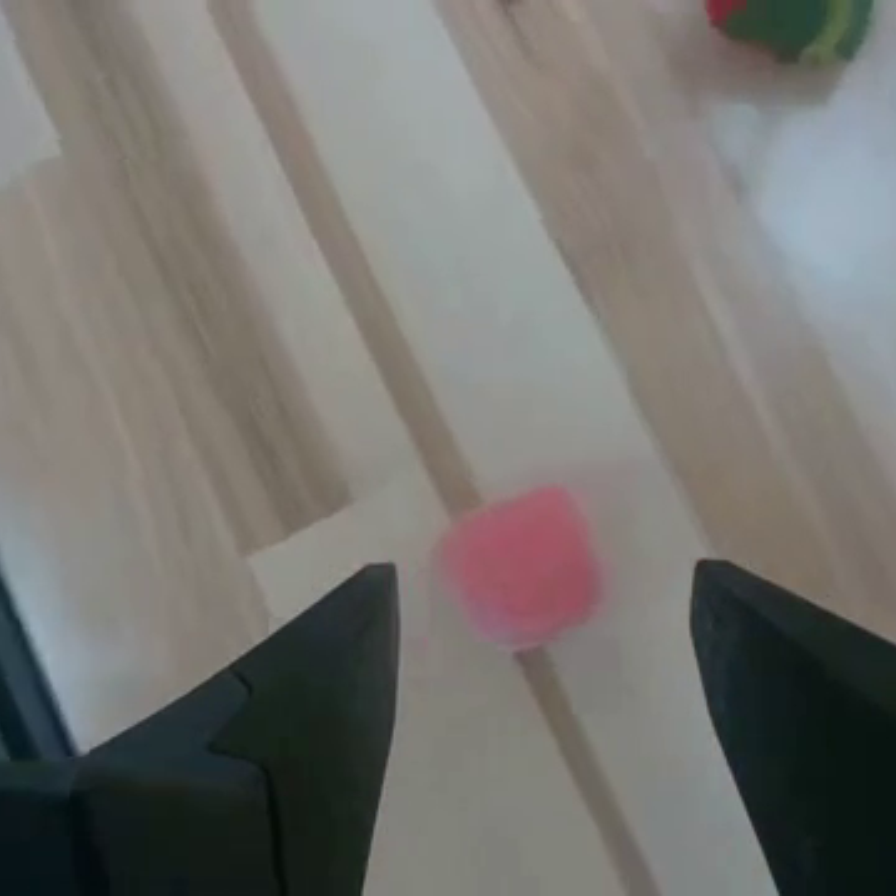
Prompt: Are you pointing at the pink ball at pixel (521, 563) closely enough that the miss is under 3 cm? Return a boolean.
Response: True

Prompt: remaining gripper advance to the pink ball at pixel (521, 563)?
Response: 3.5 cm.

